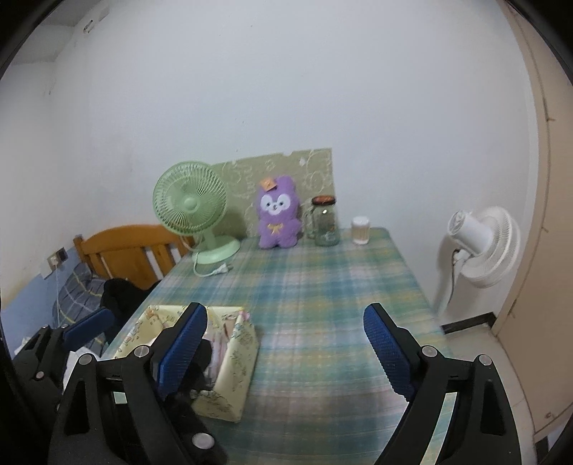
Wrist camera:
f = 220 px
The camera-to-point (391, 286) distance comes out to 44.6 cm.
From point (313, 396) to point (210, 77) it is 88.1 cm.
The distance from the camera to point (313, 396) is 26.4 cm.
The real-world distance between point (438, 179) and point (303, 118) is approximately 51.1 cm.
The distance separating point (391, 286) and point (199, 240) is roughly 70.5 cm.
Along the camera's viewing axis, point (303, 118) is 59.9 cm out.
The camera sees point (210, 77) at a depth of 54.5 cm.
